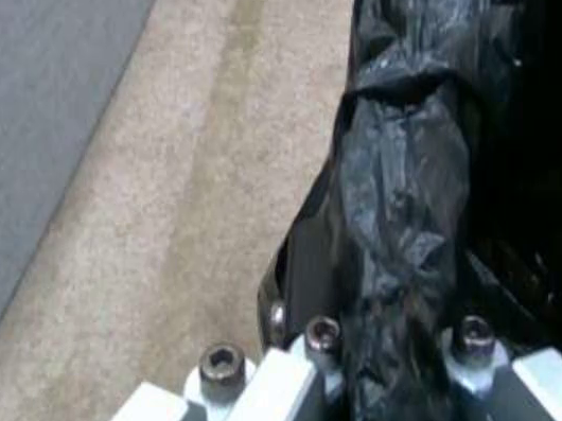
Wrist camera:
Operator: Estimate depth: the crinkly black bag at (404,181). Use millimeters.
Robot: 109 millimeters
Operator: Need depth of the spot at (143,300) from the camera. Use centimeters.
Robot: 47.8 centimeters
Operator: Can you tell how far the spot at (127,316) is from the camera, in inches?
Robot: 18.5 inches
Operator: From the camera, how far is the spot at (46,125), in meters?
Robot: 0.520 meters
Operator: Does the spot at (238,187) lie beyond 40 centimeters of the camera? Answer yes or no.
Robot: yes
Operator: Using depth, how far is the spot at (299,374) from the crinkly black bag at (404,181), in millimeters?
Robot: 40 millimeters
